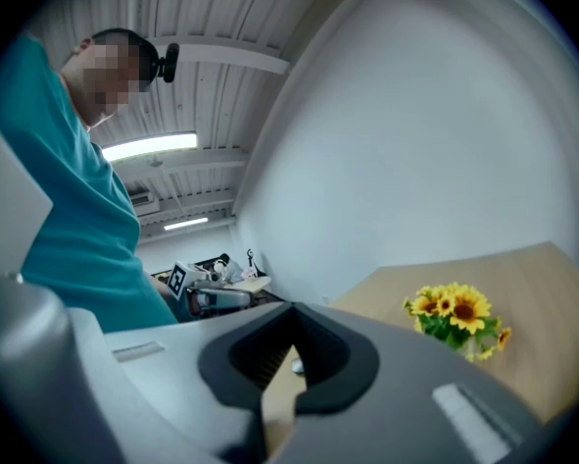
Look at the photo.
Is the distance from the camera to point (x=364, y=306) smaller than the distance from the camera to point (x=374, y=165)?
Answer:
Yep
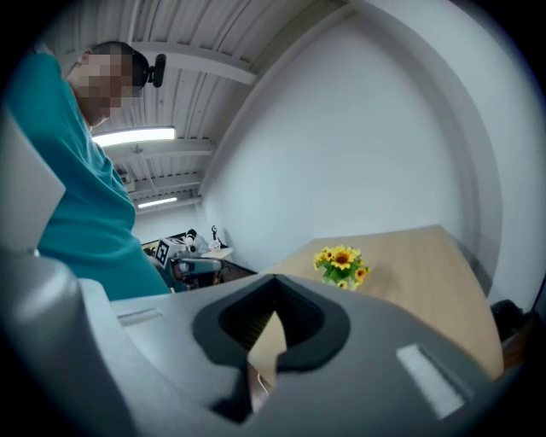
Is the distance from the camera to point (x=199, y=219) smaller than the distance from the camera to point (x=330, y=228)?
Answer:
Nope
